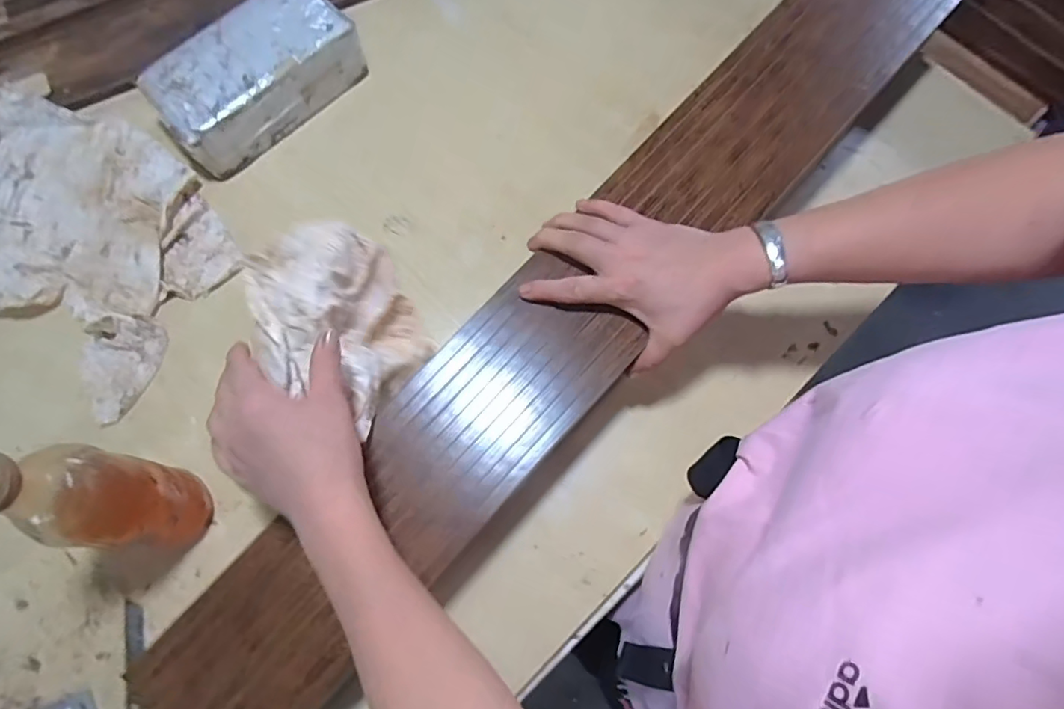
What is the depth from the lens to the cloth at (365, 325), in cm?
43.7
